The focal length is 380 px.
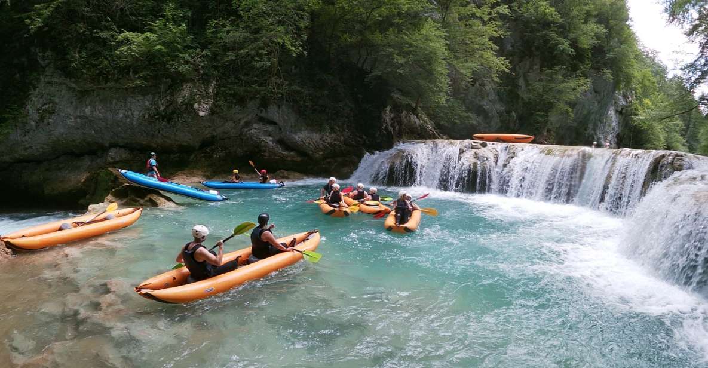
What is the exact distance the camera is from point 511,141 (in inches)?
666

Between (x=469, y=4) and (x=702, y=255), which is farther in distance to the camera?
(x=469, y=4)

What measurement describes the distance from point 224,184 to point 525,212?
9121mm

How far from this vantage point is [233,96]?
13.7m

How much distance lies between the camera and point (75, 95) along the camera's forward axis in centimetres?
1175

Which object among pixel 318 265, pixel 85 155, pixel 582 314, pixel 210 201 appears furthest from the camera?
pixel 85 155

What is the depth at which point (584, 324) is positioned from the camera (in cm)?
426

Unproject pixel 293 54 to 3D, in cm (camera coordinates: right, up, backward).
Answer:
(-214, 453, -1323)

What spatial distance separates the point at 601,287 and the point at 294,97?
40.3ft

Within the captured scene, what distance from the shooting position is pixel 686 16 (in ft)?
32.0

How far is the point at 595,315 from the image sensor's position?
4.46 meters

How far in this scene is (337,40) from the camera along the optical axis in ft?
52.7

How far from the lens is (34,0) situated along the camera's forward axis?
11484mm

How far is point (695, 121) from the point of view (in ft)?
40.8

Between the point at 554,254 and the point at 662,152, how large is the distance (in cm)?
481

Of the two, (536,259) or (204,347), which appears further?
(536,259)

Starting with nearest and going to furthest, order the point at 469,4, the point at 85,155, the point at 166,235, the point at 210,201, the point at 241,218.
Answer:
the point at 166,235 < the point at 241,218 < the point at 210,201 < the point at 85,155 < the point at 469,4

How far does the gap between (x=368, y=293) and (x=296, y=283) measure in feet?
3.34

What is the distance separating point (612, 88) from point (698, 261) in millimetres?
21144

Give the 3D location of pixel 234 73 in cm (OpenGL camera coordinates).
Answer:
(-435, 401, -1375)

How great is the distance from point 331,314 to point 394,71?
12477mm

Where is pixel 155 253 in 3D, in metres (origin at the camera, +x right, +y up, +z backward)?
(-3.19, -1.11, -6.06)

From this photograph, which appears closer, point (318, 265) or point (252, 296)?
point (252, 296)
